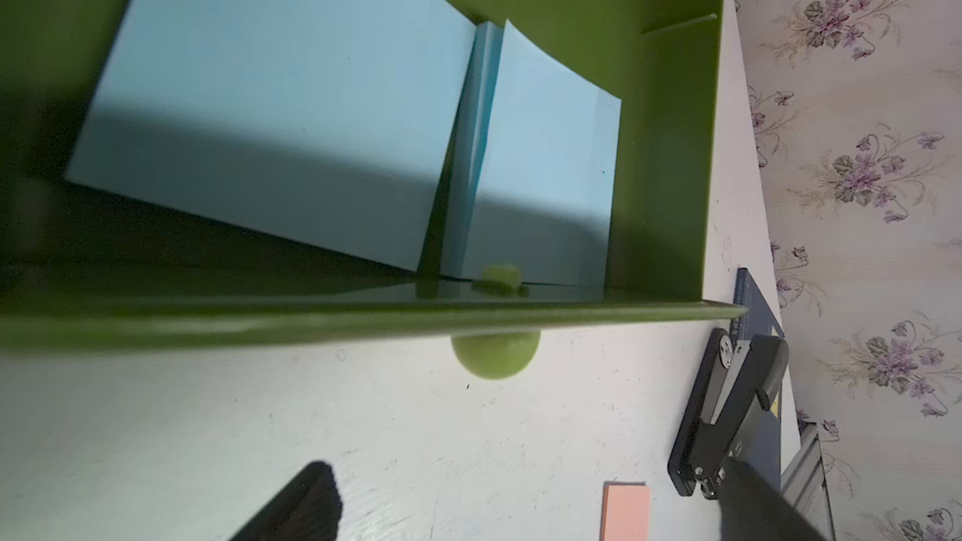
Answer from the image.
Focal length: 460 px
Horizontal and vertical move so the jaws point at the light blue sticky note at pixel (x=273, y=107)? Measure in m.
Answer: 0.065 metres left / 0.062 metres up.
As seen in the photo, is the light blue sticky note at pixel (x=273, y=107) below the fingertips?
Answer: No.
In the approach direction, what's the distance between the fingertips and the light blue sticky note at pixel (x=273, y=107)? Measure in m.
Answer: Approx. 0.049 metres.
